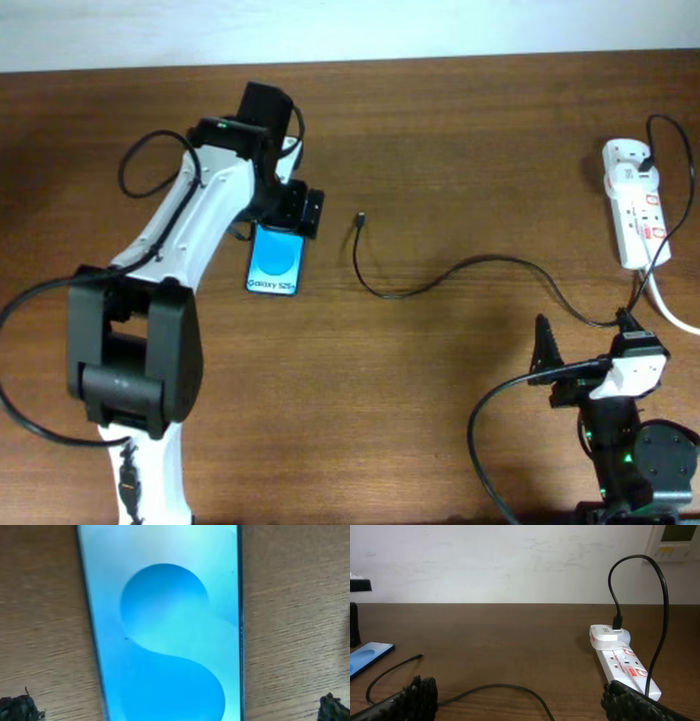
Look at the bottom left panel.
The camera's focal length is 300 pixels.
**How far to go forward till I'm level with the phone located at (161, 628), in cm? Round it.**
6

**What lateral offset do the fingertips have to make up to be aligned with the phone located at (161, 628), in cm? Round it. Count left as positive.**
+1

